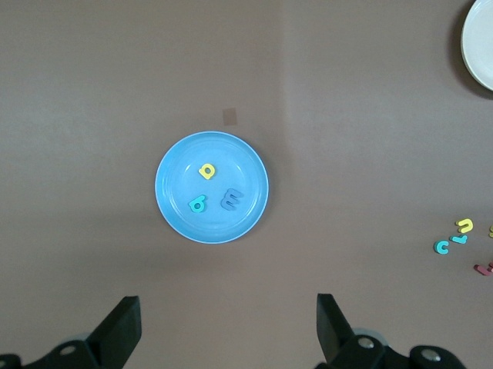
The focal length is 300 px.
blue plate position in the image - (173, 207)
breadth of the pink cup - Not in this picture
